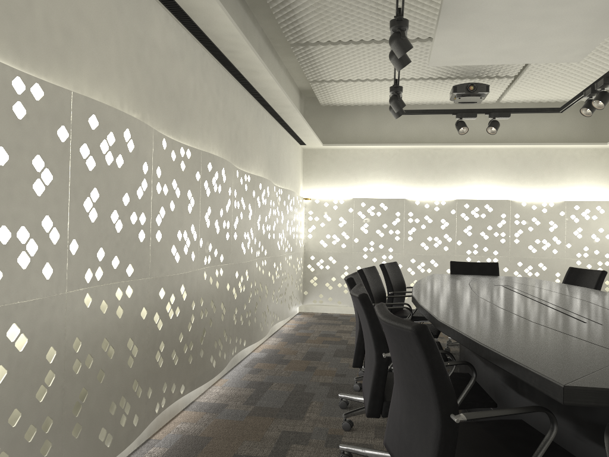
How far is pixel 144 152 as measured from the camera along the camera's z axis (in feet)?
7.23

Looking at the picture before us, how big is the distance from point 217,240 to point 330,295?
3323 millimetres

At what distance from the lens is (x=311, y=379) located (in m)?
3.51

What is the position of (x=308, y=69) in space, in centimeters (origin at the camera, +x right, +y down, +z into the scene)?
(4, -148, 492)

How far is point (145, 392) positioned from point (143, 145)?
105 cm

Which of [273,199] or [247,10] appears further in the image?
[273,199]

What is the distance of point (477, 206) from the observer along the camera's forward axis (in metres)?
6.07

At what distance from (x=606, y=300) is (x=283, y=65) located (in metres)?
3.71

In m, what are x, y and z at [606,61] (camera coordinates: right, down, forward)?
(2.57, -1.42, 4.49)

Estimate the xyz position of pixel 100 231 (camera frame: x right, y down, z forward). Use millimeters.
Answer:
(-738, 10, 1905)

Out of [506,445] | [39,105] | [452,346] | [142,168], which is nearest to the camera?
[506,445]

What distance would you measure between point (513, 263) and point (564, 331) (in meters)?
4.49

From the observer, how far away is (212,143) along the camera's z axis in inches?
127

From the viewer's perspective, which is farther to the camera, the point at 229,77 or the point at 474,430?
the point at 229,77

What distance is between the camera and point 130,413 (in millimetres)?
2121

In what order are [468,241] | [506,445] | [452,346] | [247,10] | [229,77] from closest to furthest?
1. [506,445]
2. [229,77]
3. [247,10]
4. [452,346]
5. [468,241]

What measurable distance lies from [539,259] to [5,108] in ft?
18.8

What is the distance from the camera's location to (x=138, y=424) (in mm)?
2199

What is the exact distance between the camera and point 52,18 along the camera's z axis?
5.56 ft

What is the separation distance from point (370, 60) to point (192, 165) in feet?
8.05

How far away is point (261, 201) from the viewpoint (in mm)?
4231

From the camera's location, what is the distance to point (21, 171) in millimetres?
1484
